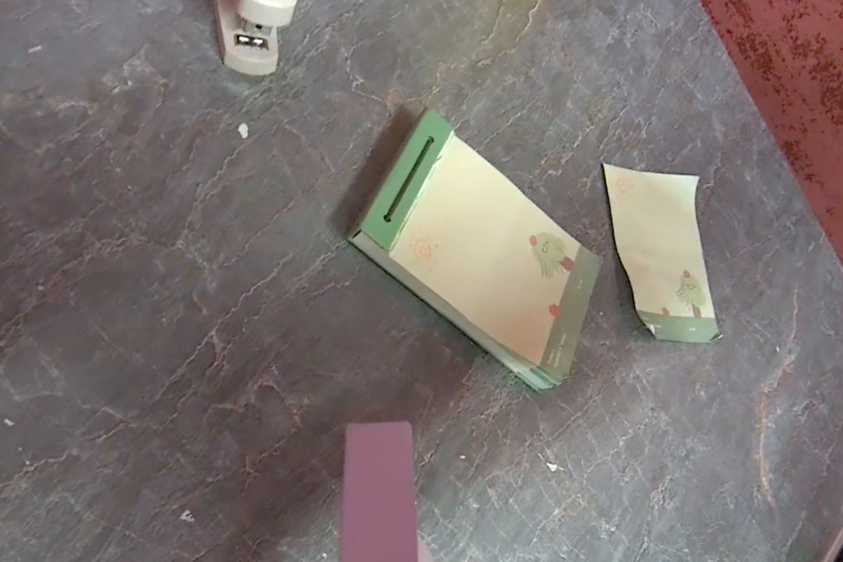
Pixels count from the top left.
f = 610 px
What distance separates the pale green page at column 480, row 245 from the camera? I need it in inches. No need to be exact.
14 inches
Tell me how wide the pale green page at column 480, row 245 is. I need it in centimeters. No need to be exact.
10 centimeters
